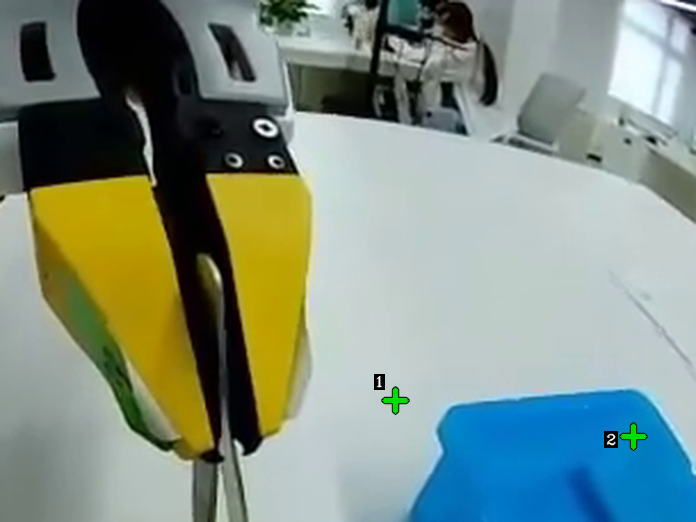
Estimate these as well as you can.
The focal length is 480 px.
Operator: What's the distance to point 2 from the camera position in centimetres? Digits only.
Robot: 18.9
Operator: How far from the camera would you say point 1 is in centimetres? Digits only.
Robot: 23.1
